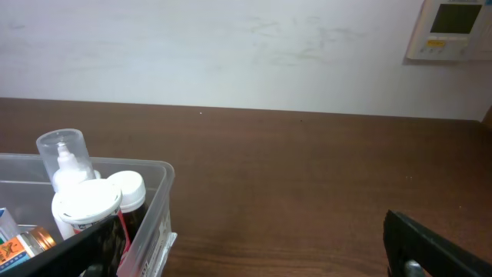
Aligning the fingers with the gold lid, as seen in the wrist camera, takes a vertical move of 4.5 inches down.
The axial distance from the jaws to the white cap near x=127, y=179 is 3.7 inches.
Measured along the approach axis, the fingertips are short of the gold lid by 4.2 inches.
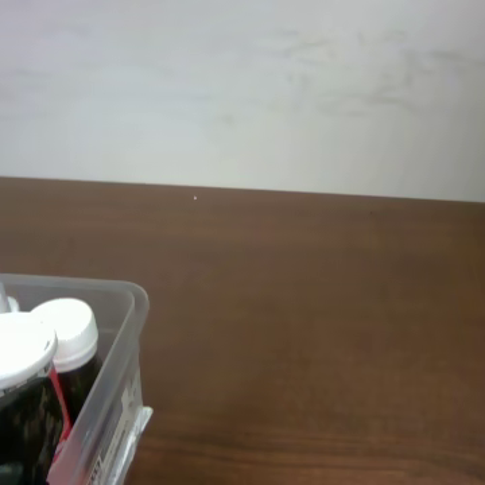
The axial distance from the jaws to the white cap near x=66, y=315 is 3.6 inches.
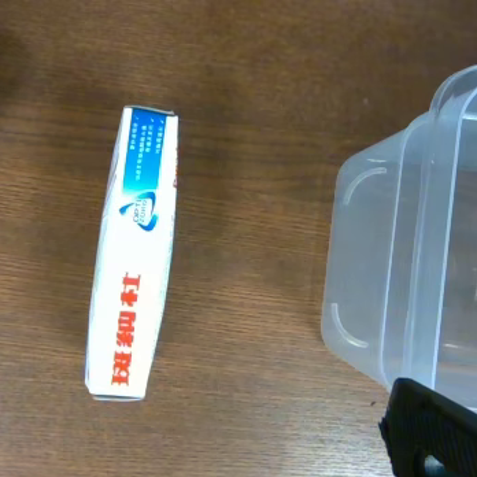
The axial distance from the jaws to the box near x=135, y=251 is 3.8 inches.
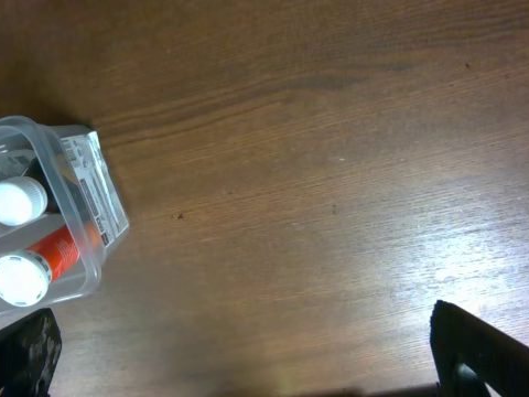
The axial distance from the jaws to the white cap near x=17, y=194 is 5.1 inches.
